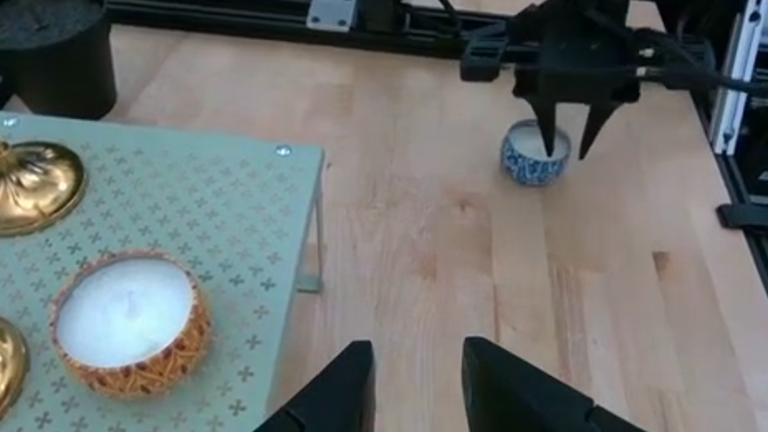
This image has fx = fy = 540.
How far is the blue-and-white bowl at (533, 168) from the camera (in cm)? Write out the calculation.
True span: about 5.9 cm
Edge pixels: (503, 142), (565, 167)
Apparent span = sqrt((565 - 503)^2 + (167 - 142)^2) = 67 px
Depth = focal length * true span / apparent span = 540 * 5.9 / 67 = 47.6 cm
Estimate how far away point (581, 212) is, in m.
0.485
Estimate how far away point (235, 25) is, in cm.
60.4
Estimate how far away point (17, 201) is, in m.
0.277
